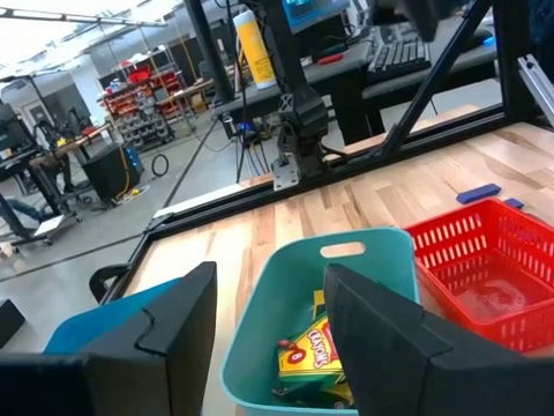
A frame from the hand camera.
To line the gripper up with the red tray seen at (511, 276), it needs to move 25 centimeters to the right.
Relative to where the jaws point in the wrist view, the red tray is 12 centimeters down.
